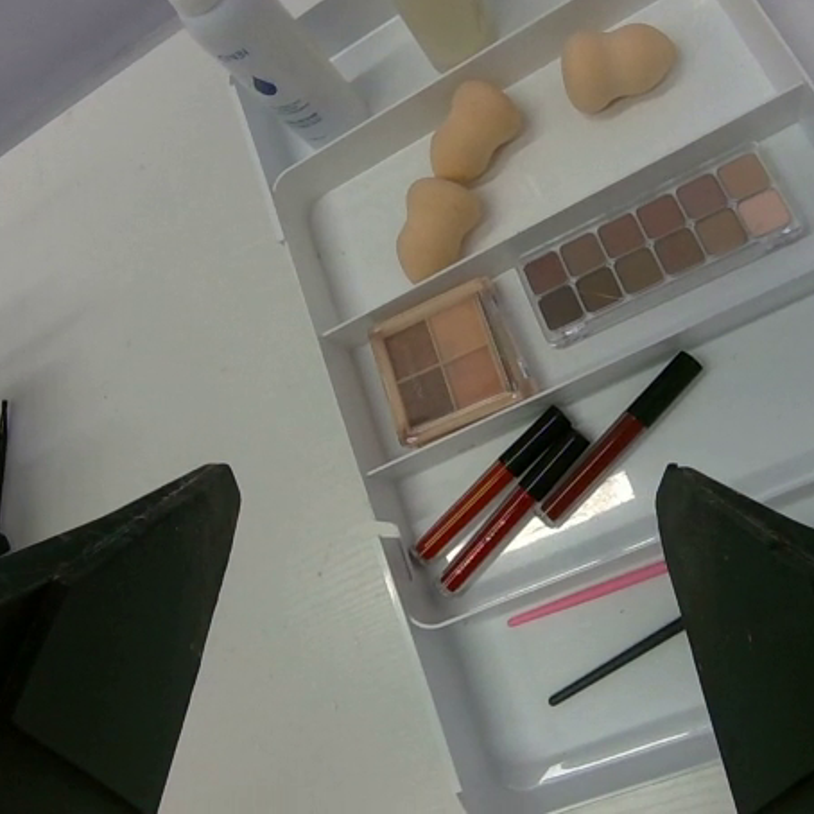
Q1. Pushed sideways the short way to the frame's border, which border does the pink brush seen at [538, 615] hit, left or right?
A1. Right

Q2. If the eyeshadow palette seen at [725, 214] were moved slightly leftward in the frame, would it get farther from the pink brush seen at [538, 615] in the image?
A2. No

